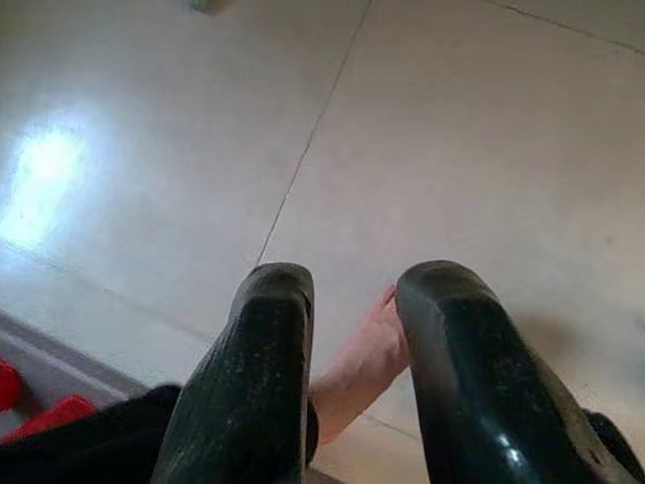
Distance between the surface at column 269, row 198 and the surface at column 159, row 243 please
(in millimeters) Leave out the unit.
172
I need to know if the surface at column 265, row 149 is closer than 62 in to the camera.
Yep.
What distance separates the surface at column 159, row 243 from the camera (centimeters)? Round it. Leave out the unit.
70
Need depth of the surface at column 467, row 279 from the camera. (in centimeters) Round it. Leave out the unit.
8
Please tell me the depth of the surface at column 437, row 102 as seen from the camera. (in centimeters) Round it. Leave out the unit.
65
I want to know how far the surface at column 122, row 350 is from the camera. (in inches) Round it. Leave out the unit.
28
